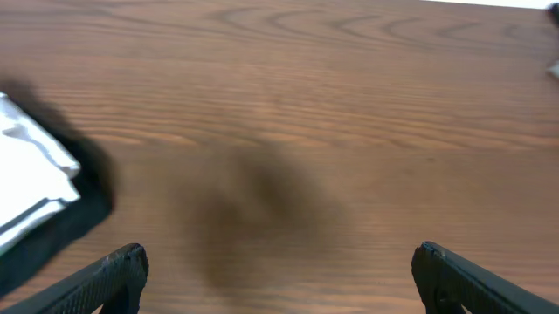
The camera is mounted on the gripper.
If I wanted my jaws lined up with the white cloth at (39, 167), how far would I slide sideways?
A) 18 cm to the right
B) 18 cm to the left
B
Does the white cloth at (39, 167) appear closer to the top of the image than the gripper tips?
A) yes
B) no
A
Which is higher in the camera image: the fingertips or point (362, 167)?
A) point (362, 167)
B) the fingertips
A
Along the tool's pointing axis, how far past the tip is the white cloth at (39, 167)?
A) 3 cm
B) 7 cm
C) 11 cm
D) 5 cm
C
